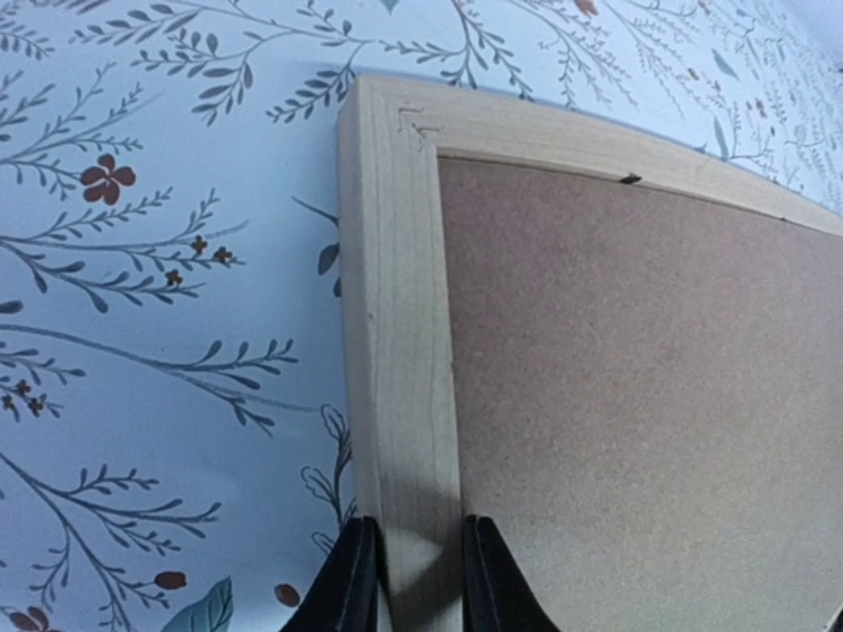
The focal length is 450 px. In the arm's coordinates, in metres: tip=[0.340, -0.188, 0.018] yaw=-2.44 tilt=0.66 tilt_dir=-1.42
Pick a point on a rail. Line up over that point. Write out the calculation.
Rail: at (395, 329)
Spot straight below the gripper: (419, 536)
Offset right in the image ≈ -0.007 m
Offset up in the image ≈ 0.046 m
Image right, in the arm's axes = (cos(yaw), sin(yaw)) = (cos(-2.44), sin(-2.44)) = (-0.764, -0.645)
Image up, in the arm's axes = (-sin(yaw), cos(yaw)) = (0.645, -0.764)
Move = offset right · image right + offset up · image up = -0.007 · (-0.764, -0.645) + 0.046 · (0.645, -0.764) = (0.035, -0.031) m
New position = tip + move = (0.340, -0.188) + (0.035, -0.031) = (0.375, -0.219) m
Length of the move = √(0.035² + (-0.031)²) = 0.047 m
Lined up before moving (within 0.02 m)? 0.047 ≥ 0.02, so no
